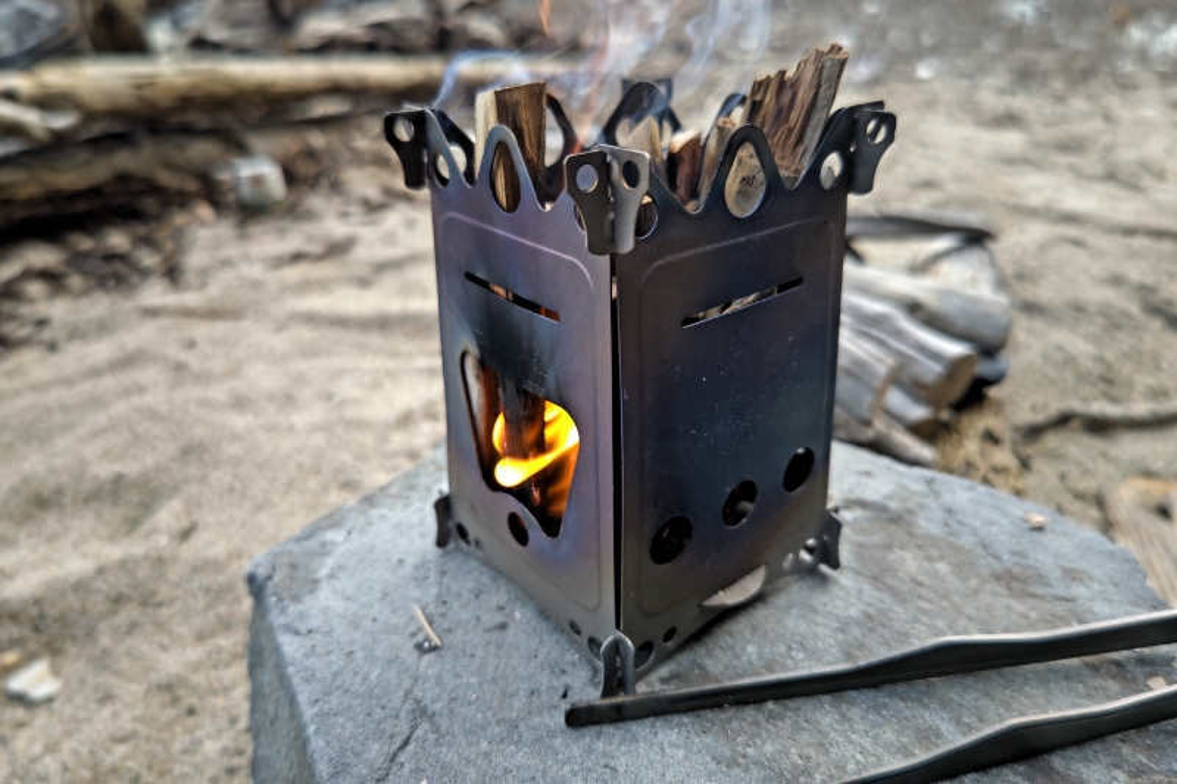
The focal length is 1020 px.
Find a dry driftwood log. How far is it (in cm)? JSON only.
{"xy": [936, 305], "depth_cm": 65.8}
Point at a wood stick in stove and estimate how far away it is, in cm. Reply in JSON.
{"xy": [796, 108], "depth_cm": 33.2}
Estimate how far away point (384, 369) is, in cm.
77.0
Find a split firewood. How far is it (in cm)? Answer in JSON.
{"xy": [509, 194], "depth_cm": 33.1}
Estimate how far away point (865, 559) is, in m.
0.404
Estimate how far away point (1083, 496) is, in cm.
59.9
